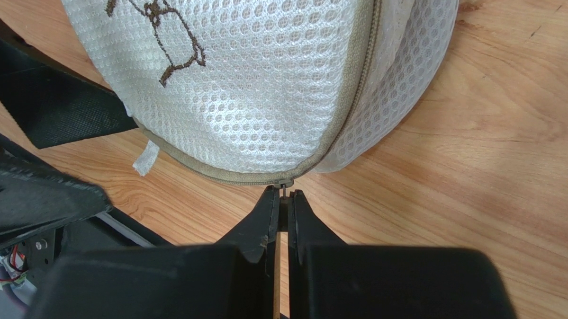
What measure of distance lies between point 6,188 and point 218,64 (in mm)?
92

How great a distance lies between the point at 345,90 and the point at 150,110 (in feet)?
0.32

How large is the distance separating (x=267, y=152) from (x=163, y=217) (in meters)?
0.15

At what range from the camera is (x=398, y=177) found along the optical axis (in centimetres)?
16.2

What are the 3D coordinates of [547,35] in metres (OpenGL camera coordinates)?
(0.112, 0.053, -0.128)

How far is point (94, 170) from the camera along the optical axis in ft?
0.90

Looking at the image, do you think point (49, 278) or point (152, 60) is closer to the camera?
point (49, 278)

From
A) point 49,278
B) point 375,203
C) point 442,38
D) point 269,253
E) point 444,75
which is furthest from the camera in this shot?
point 375,203

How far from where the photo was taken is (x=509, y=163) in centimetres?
14.0

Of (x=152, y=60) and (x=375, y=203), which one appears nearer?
(x=152, y=60)

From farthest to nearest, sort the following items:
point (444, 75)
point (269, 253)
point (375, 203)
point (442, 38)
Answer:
point (375, 203) → point (444, 75) → point (442, 38) → point (269, 253)

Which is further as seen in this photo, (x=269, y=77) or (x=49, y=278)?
(x=269, y=77)

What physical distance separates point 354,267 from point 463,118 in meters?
0.14

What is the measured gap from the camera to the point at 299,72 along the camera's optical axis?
104 millimetres

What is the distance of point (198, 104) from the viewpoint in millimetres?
133

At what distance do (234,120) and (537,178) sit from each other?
0.14 meters

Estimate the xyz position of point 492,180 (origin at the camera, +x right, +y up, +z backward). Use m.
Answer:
(0.100, -0.010, -0.144)

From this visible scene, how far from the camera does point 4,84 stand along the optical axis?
7.06 inches

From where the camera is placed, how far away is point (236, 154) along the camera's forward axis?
0.14 meters

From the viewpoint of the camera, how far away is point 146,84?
14.1 cm

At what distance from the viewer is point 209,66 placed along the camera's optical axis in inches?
4.70

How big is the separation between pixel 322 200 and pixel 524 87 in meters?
0.11

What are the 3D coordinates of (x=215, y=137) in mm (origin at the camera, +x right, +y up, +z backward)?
(-31, 10, -137)
